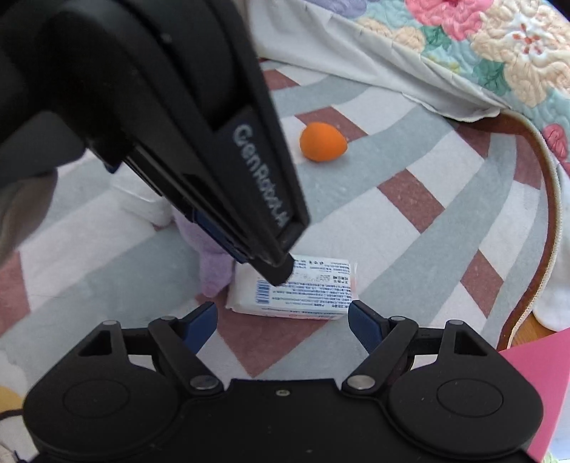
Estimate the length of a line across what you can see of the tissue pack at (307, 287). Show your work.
Physical size ≈ 8.3 cm
Edge pixels: (231, 281), (354, 291)
Size in pixels = √((354 − 231)² + (291 − 281)²) = 123 px
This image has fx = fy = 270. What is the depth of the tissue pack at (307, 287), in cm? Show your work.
Distance from the camera = focal length × physical size / size in pixels = 270 × 8.3 / 123 = 18.2 cm
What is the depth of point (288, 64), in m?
0.372
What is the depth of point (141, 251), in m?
0.186
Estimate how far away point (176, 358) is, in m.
0.066
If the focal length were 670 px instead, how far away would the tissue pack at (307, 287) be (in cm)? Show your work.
Distance from the camera = focal length × physical size / size in pixels = 670 × 8.3 / 123 = 45.2 cm
